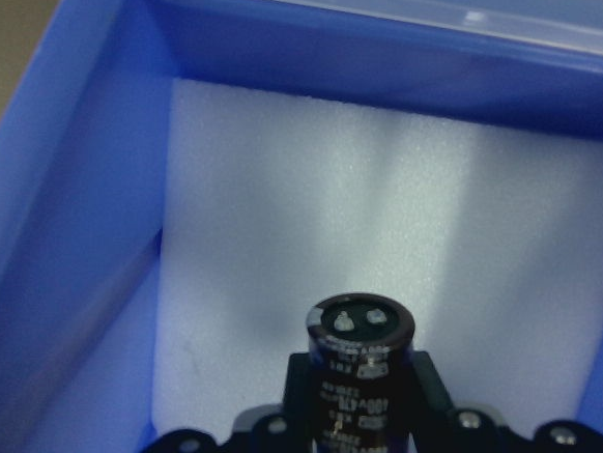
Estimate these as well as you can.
What's the offset between my fingertips and the blue bin seen at 521,43, per axis of my own frame?
Right 46 mm, up 107 mm, back 12 mm
Where along the depth axis is the capacitor seen at 360,333, counting from the camera?
128 mm
Tell me the up/down offset of the capacitor seen at 360,333 relative to the end effector's line of sight in the wrist image.
Up 27 mm
